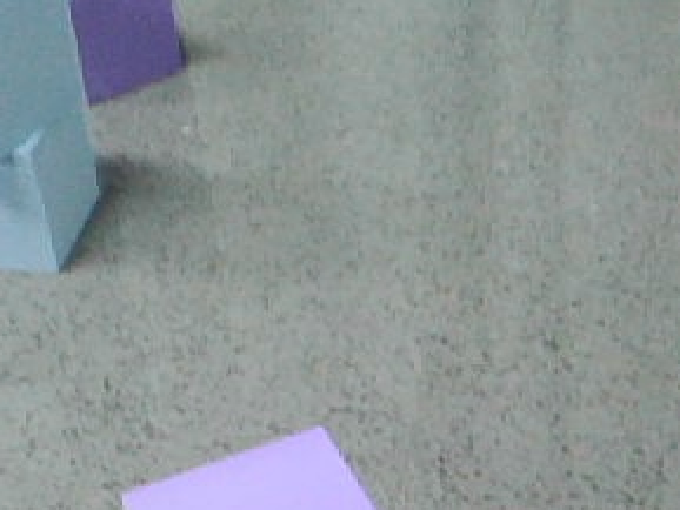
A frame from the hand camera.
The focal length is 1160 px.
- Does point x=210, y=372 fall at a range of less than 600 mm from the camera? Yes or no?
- Yes.
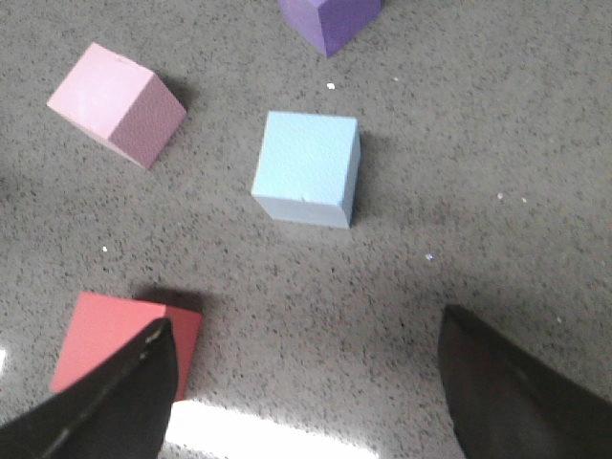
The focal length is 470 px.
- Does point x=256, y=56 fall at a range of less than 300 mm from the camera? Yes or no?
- No.
